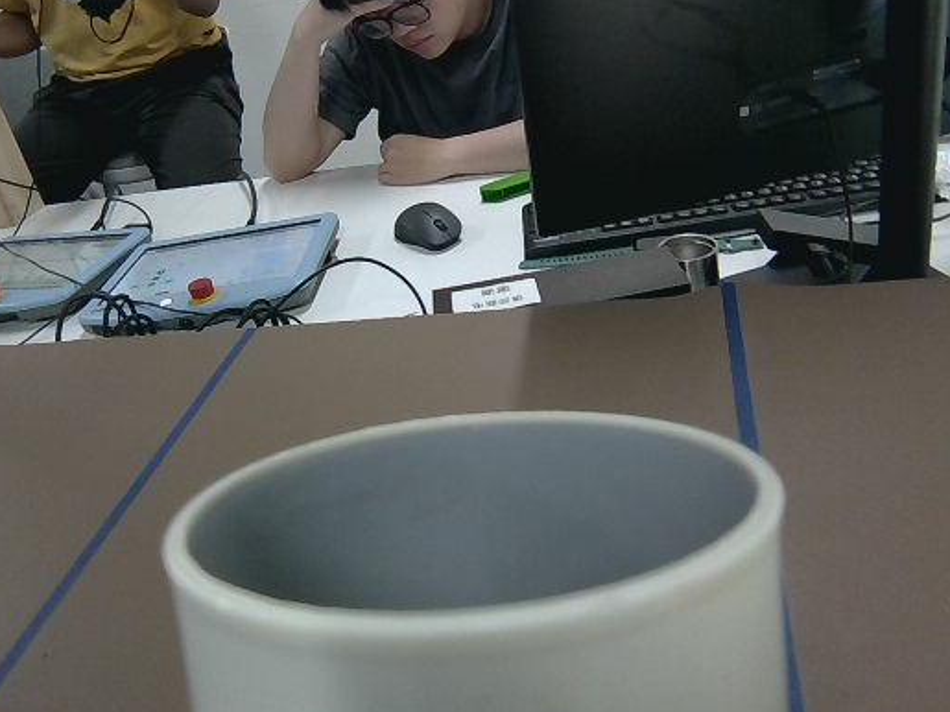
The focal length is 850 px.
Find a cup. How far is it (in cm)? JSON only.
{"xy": [502, 585], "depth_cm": 15.4}
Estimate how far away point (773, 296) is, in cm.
62.6
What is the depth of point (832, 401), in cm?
51.7
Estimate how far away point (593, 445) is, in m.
0.15
